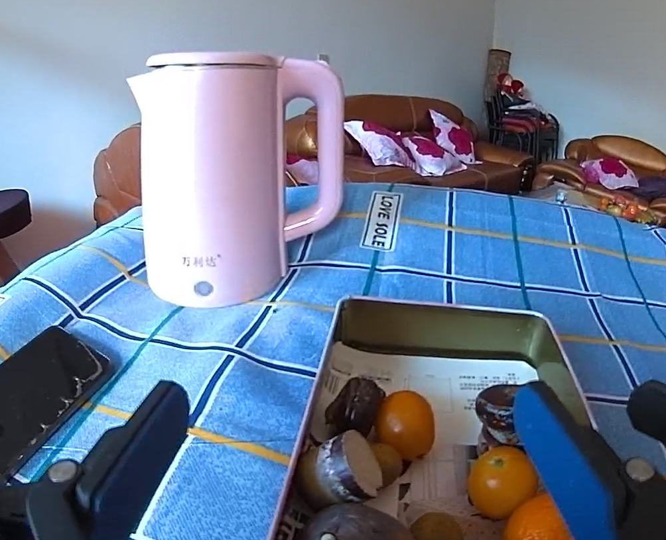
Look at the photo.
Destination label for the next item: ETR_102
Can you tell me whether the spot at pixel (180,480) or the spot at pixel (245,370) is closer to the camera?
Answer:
the spot at pixel (180,480)
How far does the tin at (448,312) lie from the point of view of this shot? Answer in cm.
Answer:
about 27.2 centimetres
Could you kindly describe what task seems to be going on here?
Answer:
The gripper seems to be reaching to pick up or place items on the table.
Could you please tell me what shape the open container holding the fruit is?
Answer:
Rectangular with rounded corners
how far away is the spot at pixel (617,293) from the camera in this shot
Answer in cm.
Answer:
about 36.5 centimetres
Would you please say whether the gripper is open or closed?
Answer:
Open
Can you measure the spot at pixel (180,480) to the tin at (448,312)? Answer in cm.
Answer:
about 20.1 centimetres
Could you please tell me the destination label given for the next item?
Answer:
ETR_102
